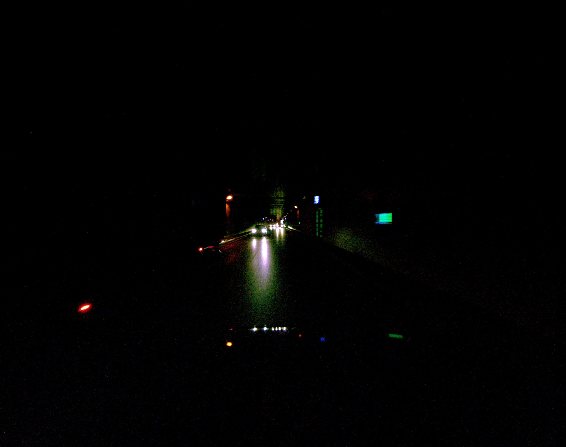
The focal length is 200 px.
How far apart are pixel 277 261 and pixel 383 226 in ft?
15.4

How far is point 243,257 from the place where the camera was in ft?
32.6

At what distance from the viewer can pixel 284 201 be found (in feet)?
87.4

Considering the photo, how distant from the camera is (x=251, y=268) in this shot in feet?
24.6

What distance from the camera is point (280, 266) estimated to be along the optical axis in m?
7.72

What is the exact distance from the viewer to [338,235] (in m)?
10.0

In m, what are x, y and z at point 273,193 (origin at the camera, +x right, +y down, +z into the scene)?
(-1.05, -3.21, 19.82)

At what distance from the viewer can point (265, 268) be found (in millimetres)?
7511

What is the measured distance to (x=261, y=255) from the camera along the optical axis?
10.3 m

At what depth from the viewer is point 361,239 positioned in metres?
7.08

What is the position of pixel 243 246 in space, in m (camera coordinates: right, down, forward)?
(-2.99, 1.54, 14.49)

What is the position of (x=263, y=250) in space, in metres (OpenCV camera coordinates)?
(-1.29, 1.53, 12.19)

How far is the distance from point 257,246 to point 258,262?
20.0 feet

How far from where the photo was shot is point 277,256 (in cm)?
1003
